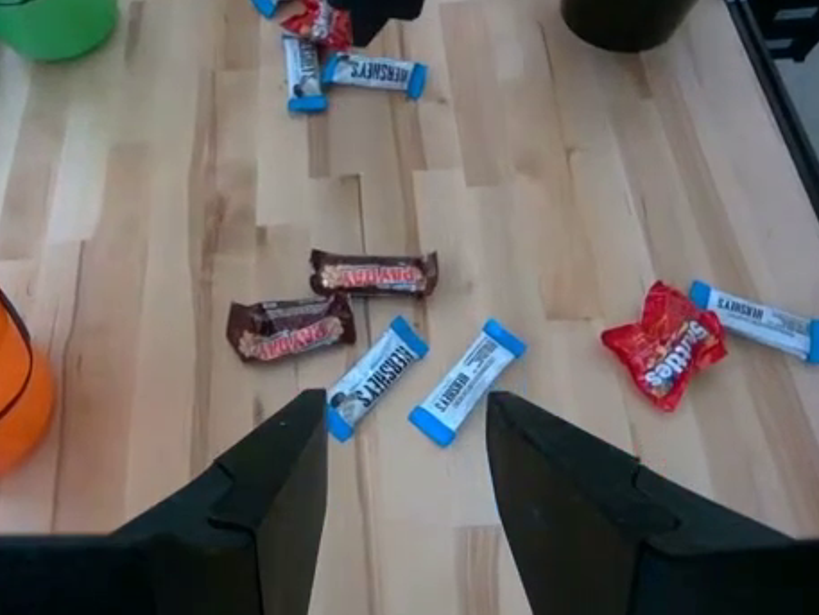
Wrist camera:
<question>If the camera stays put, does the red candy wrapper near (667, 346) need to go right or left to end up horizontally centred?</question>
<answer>Left</answer>
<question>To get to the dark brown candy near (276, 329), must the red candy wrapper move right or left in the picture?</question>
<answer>Left</answer>
